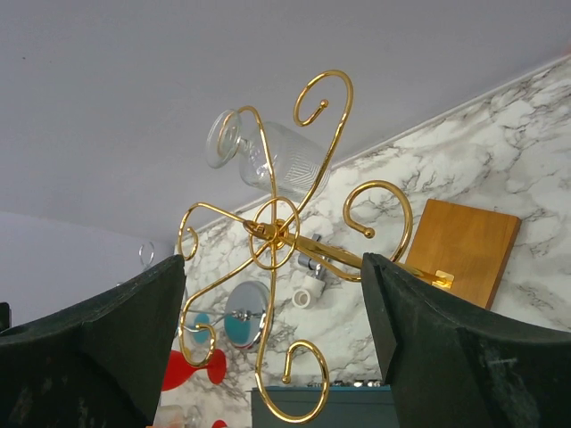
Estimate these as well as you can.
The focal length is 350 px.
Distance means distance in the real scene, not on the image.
| measured distance point (263,232) to point (366,82) | 34 centimeters |
| less depth (point (78,327) vs point (358,24)) | point (78,327) |
| depth reading for point (299,32) | 42 centimeters |
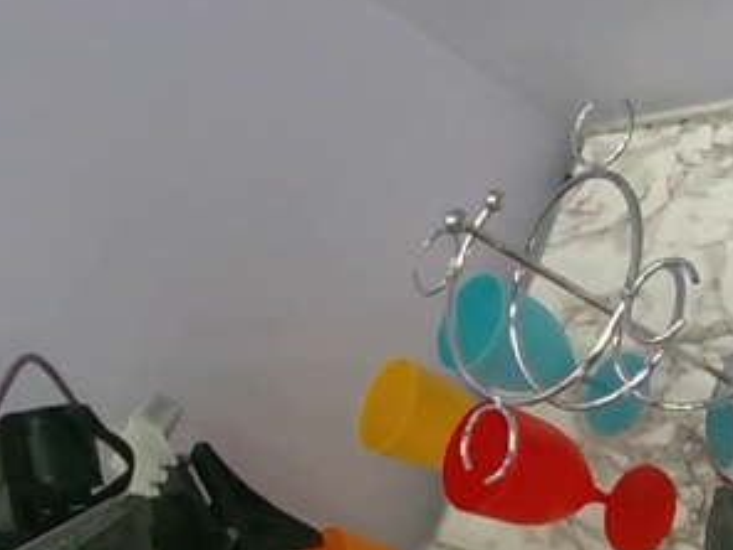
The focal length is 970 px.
| measured distance point (65,429) to point (380,531) | 41 centimeters |
| less depth (point (35,501) vs point (513,157)) | point (35,501) |
| depth reading for point (380,531) | 99 centimeters |
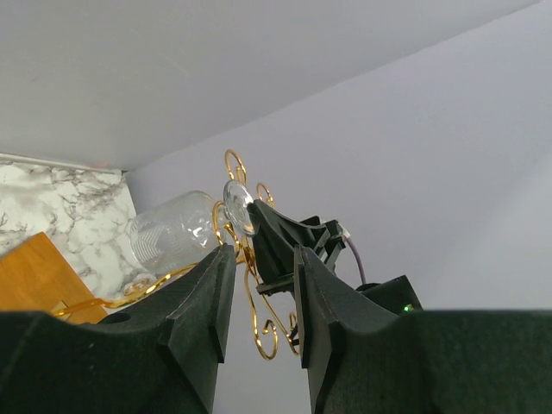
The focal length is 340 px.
| measured distance point (175,394) to point (467,120) | 69 centimeters |
| less depth (point (103,194) vs point (175,394)) | point (175,394) |
| depth reading for point (532,23) | 60 centimeters |
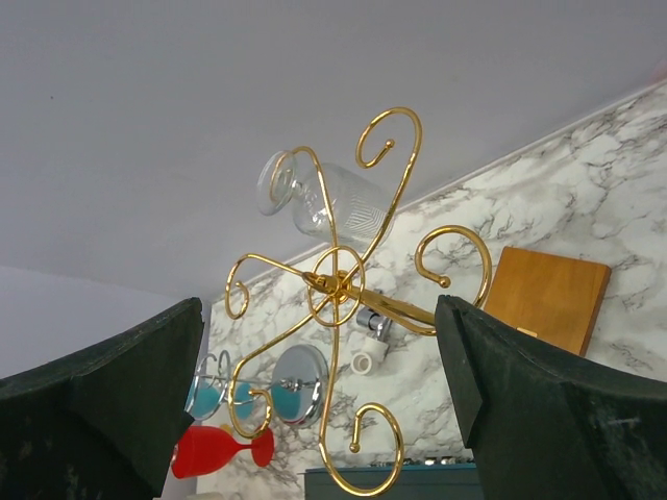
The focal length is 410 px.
| measured distance point (350,236) to point (285,463) | 55 centimeters |
| less depth (point (350,236) vs point (367,142)) | point (350,236) |
| depth reading for point (421,314) | 31 centimeters |
